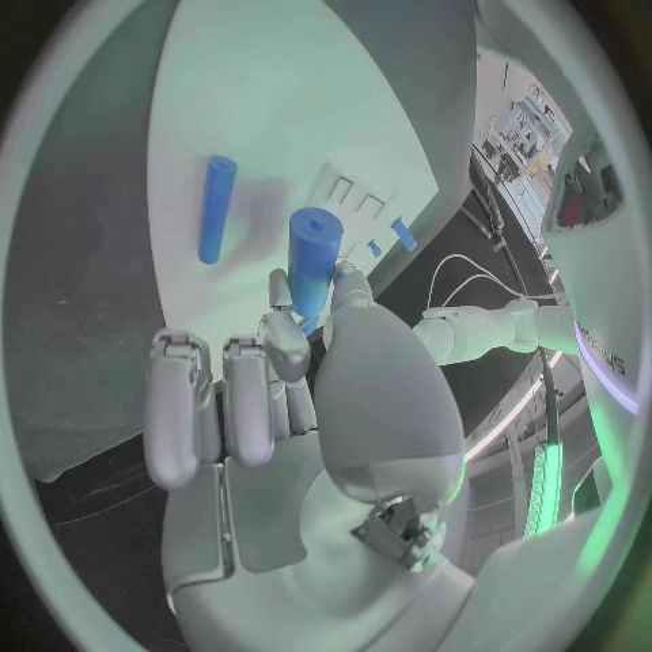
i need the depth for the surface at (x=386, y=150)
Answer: About 12.7 cm
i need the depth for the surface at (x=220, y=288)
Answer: About 14.0 cm
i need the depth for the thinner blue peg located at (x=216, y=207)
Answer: About 7.4 cm
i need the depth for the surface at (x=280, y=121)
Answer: About 7.2 cm
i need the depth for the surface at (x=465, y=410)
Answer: About 83.8 cm
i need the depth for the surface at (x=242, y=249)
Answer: About 12.4 cm
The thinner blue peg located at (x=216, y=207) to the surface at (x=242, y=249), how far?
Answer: About 5.1 cm
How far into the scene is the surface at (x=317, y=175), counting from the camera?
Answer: About 11.4 cm
